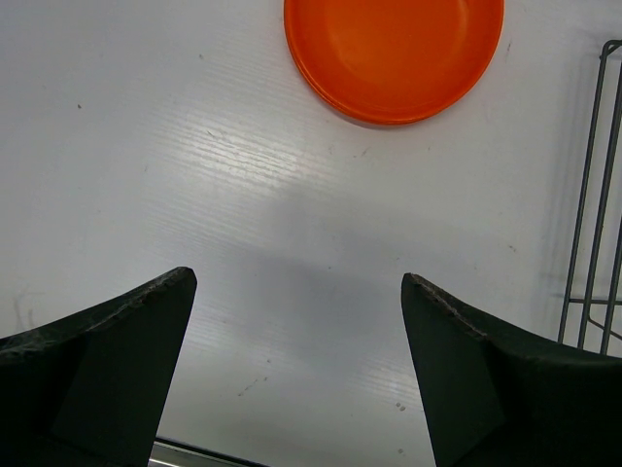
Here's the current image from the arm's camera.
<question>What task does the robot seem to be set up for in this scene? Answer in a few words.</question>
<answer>Moving a plate to a rack</answer>
<question>Distance of the orange plate located at [394, 53] from the lens (cm)? Reply in plain English.</question>
<answer>Maybe 27.9 centimetres.</answer>
<question>What is the distance between the camera and the surface at [276, 341] (cm)? Reply in plain English.</question>
<answer>The camera is 30.5 centimetres from the surface at [276, 341].</answer>
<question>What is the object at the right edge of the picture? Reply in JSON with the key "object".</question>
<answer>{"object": "black wire rack"}</answer>
<question>Let me know the depth of the surface at [70, 209]. Report lengths in cm. Reply in plain English.</question>
<answer>Approximately 28.5 centimetres.</answer>
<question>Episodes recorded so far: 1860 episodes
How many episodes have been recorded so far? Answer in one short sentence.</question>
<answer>So far, 1860 episodes have been recorded.</answer>
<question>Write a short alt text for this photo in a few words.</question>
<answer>Orange plate and wire rack on a white surface</answer>
<question>Please give distance of the surface at [503, 41] from the orange plate located at [394, 53]. Report lengths in cm. Reply in plain English.</question>
<answer>It comes to 8.7 centimetres.</answer>
